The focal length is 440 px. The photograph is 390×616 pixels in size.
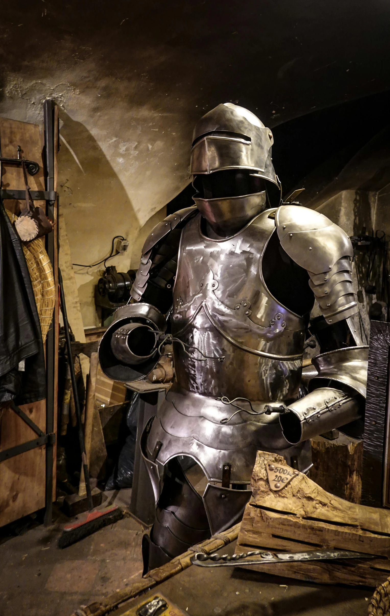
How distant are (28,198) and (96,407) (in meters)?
1.52

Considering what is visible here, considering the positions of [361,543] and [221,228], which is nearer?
[361,543]

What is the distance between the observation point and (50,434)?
2.57 meters

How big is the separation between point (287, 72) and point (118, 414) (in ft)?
8.45

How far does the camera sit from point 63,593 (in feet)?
6.89

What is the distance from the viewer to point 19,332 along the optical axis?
215 cm

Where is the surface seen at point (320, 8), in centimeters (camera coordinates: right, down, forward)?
(68, -162, 239)

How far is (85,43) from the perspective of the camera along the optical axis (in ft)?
7.07

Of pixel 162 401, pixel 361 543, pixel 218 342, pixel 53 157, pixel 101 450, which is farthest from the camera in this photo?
pixel 101 450

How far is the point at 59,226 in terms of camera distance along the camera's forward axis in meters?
2.92

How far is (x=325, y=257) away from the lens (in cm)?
146

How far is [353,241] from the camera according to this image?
4.04m

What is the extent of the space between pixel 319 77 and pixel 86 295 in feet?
7.32

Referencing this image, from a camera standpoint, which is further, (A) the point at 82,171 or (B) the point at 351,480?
(A) the point at 82,171

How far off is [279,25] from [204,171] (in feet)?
4.46

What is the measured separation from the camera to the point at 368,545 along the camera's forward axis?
992 mm

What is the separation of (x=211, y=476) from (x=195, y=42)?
216 cm

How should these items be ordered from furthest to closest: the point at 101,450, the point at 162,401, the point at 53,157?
the point at 101,450
the point at 53,157
the point at 162,401

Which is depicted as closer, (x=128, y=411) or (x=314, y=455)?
(x=314, y=455)

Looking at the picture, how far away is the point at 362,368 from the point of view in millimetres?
1419

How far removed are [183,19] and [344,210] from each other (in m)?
2.40

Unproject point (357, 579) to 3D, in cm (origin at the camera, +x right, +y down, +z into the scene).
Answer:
(35, 59, 97)

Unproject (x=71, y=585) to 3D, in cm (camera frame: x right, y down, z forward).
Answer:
(-60, 135, 216)
